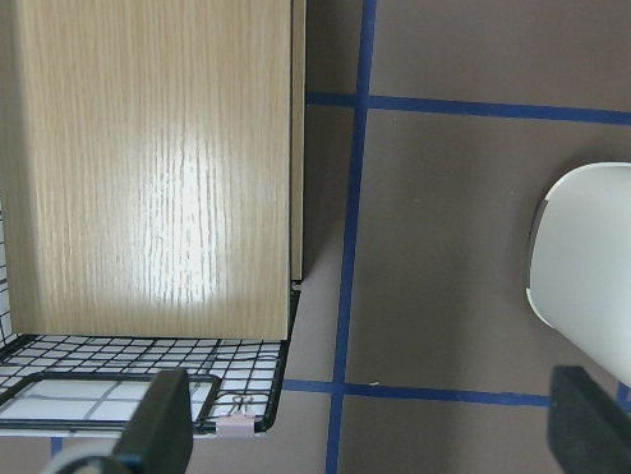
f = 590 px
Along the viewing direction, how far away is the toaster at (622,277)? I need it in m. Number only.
0.332
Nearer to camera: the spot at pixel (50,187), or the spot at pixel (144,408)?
spot at pixel (144,408)
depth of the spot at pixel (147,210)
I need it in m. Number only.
0.394
